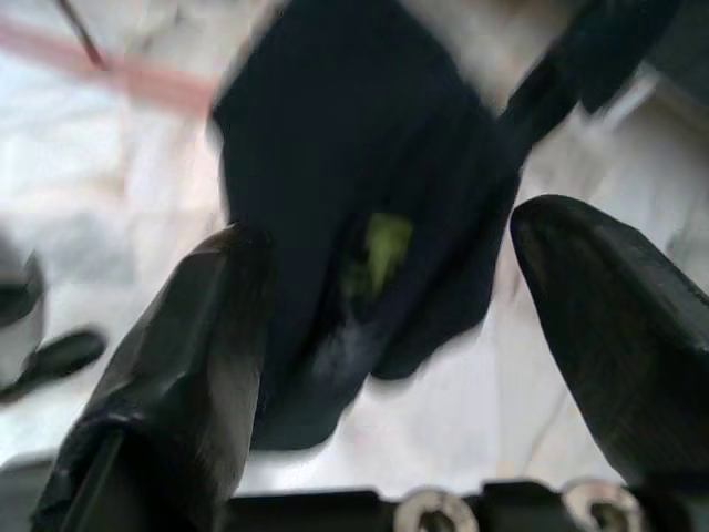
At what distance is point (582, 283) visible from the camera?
74 mm

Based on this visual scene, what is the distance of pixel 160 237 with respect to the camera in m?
0.819

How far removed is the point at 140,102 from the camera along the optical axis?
908mm

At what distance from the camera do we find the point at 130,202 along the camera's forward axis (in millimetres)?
832

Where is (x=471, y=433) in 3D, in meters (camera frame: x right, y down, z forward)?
(0.217, 0.316, 0.823)

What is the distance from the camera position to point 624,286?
66 millimetres

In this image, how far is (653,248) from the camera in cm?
7.2

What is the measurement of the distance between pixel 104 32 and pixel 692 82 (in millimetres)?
1197

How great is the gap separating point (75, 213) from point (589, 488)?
930mm

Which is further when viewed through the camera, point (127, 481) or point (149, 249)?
point (149, 249)

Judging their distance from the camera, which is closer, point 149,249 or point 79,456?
point 79,456

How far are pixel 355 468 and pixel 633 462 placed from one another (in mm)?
752

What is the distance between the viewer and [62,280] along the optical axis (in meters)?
0.768

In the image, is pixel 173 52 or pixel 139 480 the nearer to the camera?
pixel 139 480

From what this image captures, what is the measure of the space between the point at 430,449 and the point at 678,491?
2.603 ft

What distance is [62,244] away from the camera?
0.790 metres

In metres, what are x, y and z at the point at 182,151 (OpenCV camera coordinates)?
(-0.339, -0.220, 0.886)
